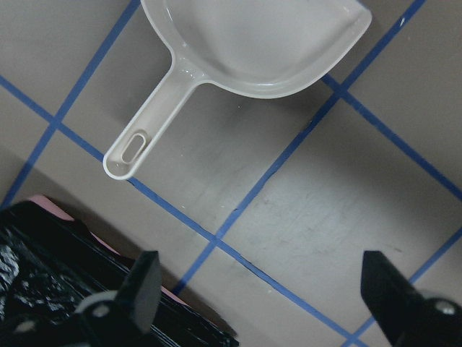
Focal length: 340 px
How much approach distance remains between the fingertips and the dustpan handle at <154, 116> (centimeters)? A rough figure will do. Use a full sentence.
The forward distance from the fingertips along the gripper's axis to the dustpan handle at <154, 116> is 17 cm.
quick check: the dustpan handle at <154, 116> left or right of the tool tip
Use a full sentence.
For alignment with the dustpan handle at <154, 116>, the direction of travel is left.
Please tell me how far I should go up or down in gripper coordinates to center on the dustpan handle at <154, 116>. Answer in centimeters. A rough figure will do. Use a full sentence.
The up/down offset of the dustpan handle at <154, 116> from the tool axis, in the gripper's frame, is 6 cm up.
